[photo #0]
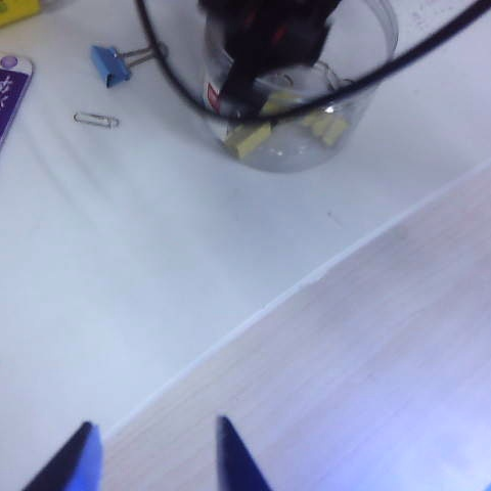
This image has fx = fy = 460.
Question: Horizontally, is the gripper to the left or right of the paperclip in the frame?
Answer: right

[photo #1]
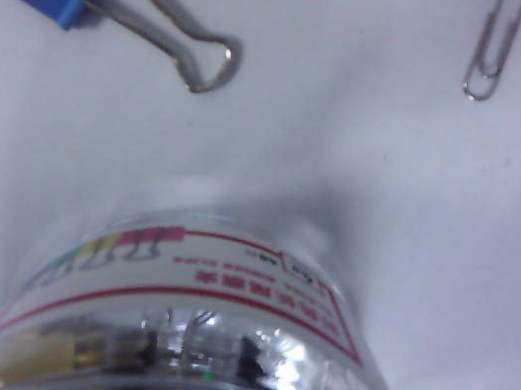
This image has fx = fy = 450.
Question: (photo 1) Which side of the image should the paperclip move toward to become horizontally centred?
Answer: left

